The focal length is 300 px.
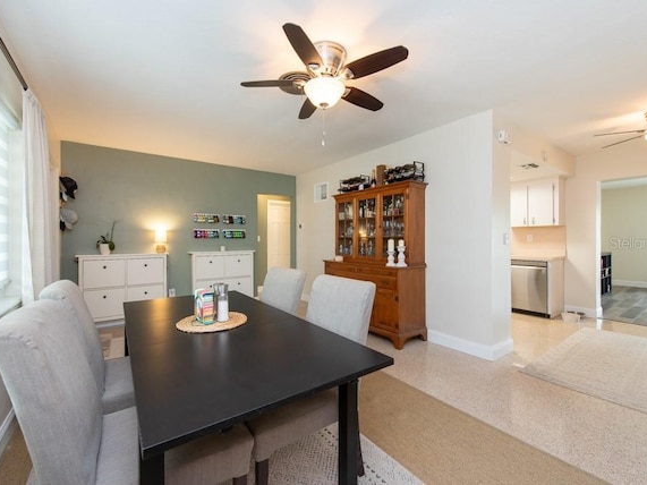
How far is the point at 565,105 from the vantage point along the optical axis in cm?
288

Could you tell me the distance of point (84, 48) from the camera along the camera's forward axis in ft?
6.32

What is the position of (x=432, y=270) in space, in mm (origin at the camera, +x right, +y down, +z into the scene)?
(1241, 318, 3495)

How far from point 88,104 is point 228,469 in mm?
3265

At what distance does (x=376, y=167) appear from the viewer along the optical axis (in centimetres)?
388

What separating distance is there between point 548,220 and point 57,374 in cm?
574

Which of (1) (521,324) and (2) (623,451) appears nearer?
(2) (623,451)

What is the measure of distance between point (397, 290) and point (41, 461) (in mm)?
2959

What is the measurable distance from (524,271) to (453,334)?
2.20 m

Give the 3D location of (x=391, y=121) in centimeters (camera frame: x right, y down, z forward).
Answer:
(71, -128, 320)

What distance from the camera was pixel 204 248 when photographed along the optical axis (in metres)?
4.81

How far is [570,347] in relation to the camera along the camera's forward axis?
326 cm

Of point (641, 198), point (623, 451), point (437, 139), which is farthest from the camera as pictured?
point (641, 198)

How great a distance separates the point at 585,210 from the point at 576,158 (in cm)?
80

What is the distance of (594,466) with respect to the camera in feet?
5.35

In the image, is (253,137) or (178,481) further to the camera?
(253,137)

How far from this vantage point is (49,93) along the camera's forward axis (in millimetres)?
2503

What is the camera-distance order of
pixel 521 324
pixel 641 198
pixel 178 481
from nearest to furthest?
pixel 178 481 < pixel 521 324 < pixel 641 198

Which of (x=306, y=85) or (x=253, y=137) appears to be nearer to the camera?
(x=306, y=85)

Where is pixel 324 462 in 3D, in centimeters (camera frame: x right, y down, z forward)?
(0, 118, 161)

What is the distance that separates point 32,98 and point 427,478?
11.4 ft

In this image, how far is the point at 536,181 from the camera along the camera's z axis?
4809mm

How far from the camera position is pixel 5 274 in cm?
200
